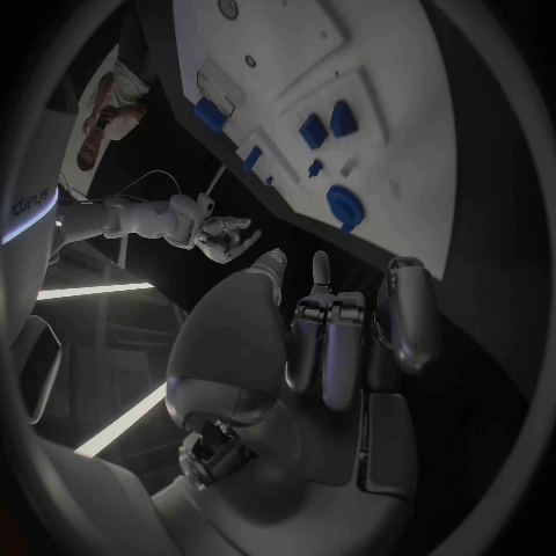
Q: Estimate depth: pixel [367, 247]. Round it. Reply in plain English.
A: 28 cm or so.
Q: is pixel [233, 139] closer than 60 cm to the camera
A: yes
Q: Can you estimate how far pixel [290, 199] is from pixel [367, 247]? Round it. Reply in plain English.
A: roughly 23 cm
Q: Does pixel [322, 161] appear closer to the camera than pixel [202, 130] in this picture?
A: yes
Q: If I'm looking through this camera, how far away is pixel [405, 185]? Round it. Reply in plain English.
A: Looks like 11 cm.
